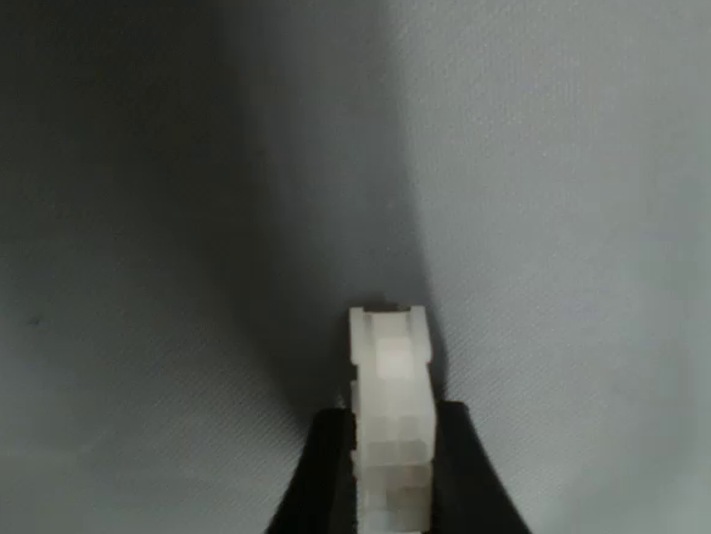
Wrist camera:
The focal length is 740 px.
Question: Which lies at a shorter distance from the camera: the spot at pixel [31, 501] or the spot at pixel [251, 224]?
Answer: The spot at pixel [251, 224].

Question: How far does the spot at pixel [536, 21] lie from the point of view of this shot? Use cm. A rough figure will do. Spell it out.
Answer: Nine centimetres.

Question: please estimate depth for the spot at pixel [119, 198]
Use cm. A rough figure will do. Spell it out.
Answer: Ten centimetres.

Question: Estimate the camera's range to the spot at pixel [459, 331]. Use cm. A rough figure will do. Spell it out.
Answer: Eleven centimetres.

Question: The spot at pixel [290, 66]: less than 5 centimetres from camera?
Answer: No.

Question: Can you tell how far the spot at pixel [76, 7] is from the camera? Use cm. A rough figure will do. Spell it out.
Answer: Nine centimetres.

